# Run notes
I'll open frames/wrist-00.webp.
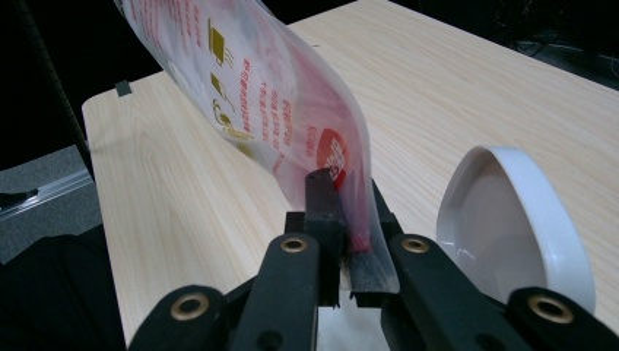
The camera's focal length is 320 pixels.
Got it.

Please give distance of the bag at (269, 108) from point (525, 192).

~4.1in

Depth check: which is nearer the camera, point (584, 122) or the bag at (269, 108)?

The bag at (269, 108)

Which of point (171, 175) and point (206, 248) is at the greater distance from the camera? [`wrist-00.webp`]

Point (171, 175)

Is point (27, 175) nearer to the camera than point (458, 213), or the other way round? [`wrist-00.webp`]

Point (458, 213)

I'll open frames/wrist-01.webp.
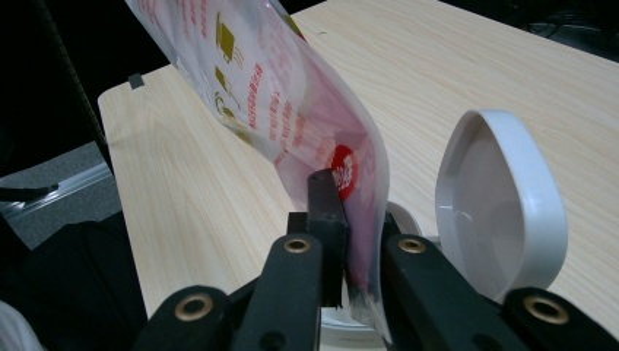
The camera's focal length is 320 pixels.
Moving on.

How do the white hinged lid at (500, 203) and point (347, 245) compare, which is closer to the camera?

Point (347, 245)

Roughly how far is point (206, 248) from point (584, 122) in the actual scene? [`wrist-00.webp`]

~17.3in

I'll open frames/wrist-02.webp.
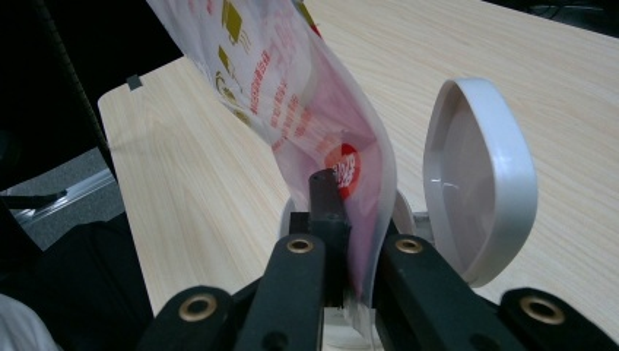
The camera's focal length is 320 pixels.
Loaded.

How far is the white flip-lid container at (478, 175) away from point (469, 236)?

~1.0in

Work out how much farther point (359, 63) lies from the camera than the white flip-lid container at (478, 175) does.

~12.8in

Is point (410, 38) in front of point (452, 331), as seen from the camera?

No

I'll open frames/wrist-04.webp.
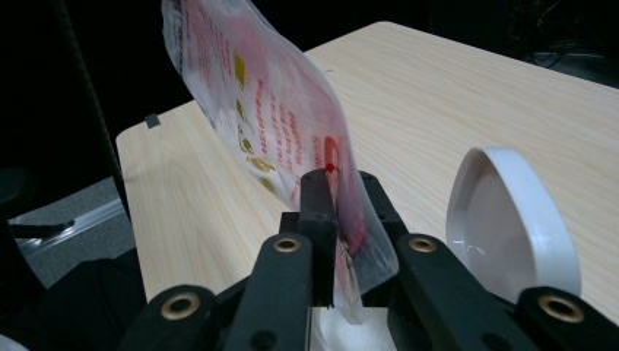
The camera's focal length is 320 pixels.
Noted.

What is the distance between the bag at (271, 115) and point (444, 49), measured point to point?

~20.7in

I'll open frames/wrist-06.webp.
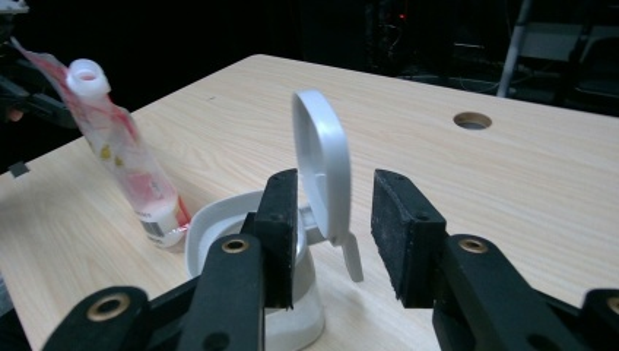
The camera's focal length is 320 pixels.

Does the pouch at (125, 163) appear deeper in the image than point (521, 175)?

No

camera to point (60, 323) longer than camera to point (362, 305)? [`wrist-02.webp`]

Yes

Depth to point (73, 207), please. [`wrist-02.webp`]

~49.2in

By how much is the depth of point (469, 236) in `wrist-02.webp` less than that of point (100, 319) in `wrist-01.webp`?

8.8in

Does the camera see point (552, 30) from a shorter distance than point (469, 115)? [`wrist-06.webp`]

No

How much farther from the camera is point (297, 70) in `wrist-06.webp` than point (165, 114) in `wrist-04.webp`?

3.8in

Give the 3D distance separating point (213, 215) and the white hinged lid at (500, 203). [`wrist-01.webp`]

~10.6in

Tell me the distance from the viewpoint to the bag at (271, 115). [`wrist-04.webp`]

~5.2in

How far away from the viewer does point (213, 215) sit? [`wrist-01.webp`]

~12.8in

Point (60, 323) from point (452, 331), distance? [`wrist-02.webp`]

~16.5in

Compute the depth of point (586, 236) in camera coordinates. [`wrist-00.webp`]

~10.7in

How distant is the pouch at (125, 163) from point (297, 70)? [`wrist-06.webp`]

~18.6in

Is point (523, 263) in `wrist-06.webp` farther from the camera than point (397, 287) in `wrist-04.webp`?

Yes

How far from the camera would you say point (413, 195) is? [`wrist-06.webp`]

~3.5in

